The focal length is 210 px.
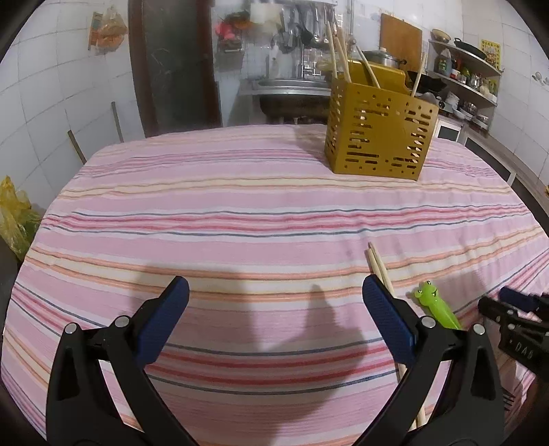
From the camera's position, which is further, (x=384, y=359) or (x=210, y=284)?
(x=210, y=284)

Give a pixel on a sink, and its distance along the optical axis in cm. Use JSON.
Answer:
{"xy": [288, 89], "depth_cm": 83.1}

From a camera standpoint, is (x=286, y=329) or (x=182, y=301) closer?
(x=182, y=301)

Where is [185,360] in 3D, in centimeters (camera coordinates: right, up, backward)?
(-6.1, -9.7, -11.2)

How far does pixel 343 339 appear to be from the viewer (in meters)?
0.126

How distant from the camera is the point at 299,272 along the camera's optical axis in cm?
16.9

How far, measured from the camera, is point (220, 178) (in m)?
0.265

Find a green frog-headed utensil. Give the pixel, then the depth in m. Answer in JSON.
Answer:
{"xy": [434, 304], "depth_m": 0.125}

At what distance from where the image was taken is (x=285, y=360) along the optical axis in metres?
0.117

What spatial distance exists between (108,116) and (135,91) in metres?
0.282

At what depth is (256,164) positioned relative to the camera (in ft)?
0.953

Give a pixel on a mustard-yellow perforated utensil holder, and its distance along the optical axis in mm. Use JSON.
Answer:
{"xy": [381, 133], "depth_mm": 240}

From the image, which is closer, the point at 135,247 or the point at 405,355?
the point at 405,355

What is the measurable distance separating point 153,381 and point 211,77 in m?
1.600

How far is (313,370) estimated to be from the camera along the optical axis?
0.111m

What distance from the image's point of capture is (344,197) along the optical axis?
0.240 m

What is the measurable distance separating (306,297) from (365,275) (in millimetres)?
55

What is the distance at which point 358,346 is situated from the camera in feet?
0.397

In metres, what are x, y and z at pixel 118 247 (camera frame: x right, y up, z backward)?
(-0.163, -0.030, -0.176)

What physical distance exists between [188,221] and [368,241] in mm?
182

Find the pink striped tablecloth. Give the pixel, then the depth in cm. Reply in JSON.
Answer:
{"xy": [240, 213], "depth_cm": 21.8}

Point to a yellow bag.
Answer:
(14, 219)
